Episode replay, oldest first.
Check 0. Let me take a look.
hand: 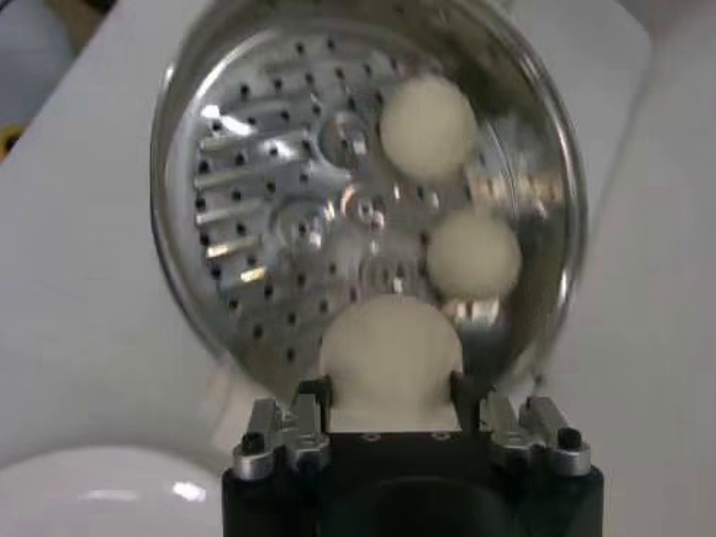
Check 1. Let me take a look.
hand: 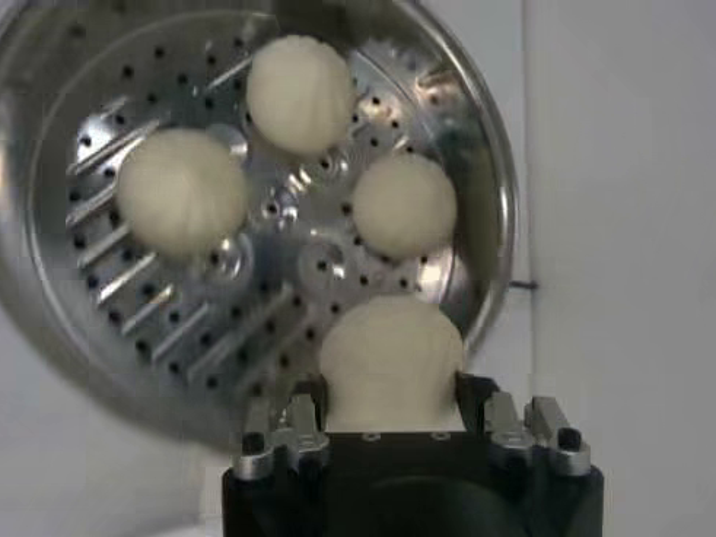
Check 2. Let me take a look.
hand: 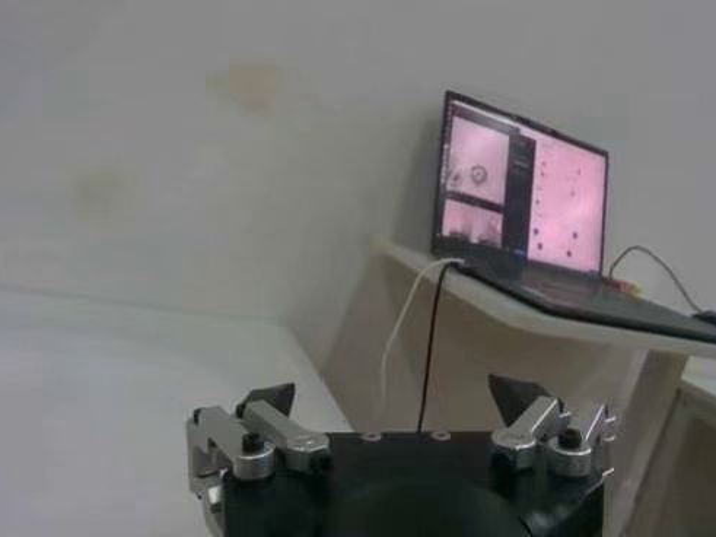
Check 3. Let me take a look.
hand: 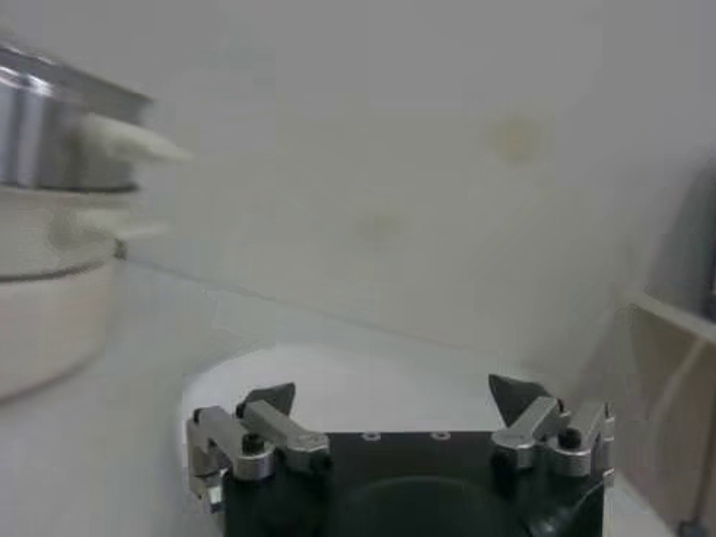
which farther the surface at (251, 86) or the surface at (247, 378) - The surface at (251, 86)
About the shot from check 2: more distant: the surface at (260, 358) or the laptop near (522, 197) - The laptop near (522, 197)
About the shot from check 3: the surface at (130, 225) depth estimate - 36.5 cm
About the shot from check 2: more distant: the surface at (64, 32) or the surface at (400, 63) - The surface at (400, 63)
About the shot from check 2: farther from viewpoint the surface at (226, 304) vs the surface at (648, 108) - The surface at (648, 108)
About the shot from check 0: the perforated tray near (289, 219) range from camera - 34.2 cm
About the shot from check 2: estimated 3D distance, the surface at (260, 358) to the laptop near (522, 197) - 48.2 cm
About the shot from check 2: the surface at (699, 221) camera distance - 102.4 cm
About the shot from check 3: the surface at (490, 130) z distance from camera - 68.4 cm
